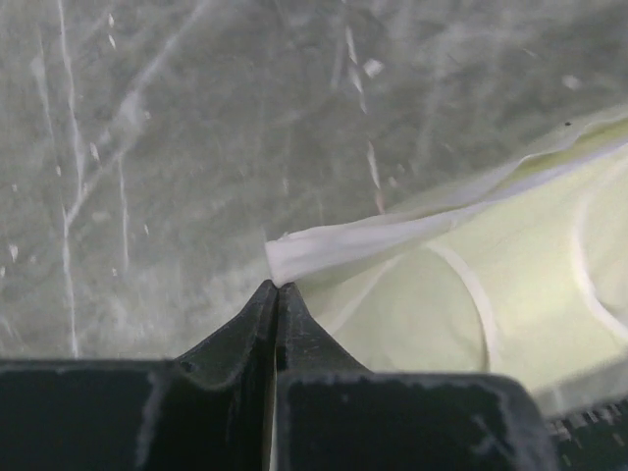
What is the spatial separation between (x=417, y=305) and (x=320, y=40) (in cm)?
15.7

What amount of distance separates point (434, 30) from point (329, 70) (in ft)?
0.188

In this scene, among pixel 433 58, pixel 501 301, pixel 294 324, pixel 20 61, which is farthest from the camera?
pixel 501 301

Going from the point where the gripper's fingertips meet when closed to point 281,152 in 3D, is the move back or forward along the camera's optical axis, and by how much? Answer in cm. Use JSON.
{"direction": "forward", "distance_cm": 7.1}

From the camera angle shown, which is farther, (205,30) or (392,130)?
(392,130)

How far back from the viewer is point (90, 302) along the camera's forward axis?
223 mm

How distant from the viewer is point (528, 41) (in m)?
0.226

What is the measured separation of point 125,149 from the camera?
0.206 meters

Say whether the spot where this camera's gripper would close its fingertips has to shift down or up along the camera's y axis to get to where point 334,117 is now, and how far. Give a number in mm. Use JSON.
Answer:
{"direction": "up", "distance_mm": 79}

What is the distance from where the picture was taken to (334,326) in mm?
252

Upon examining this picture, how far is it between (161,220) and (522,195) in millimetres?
199

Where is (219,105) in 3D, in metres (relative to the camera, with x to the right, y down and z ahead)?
(-0.047, -0.064, 0.208)

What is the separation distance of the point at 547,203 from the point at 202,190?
0.194 meters

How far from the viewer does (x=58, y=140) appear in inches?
7.85

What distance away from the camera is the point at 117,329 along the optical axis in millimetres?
230

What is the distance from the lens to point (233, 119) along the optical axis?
0.211 metres

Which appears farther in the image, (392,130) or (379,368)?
(379,368)

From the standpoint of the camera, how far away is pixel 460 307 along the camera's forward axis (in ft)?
0.853

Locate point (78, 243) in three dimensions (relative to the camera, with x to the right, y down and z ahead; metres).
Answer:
(-0.122, 0.004, 0.214)

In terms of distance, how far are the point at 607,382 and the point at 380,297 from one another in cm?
18.5

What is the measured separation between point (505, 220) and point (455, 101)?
7.4cm

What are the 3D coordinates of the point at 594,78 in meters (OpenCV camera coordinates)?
(0.154, -0.087, 0.238)

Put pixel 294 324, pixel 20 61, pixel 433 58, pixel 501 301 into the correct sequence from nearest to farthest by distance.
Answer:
pixel 294 324, pixel 20 61, pixel 433 58, pixel 501 301

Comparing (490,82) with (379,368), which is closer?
(490,82)

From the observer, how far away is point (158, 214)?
0.217m

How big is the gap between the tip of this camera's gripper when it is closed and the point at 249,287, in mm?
92

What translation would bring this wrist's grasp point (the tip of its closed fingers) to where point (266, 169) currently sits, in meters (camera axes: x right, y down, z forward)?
(-0.013, -0.053, 0.072)
